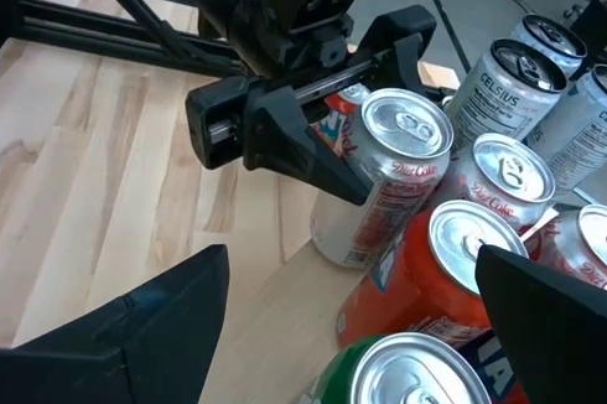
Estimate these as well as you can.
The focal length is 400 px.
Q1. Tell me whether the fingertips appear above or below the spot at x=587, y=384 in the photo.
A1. above

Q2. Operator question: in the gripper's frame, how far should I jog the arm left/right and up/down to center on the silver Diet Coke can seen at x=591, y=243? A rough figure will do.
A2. right 133 millimeters; down 44 millimeters

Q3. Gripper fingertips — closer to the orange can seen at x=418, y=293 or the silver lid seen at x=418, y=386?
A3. the silver lid

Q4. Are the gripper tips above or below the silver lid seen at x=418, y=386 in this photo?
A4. above

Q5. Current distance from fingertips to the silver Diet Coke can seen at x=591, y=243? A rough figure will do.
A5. 170 millimeters

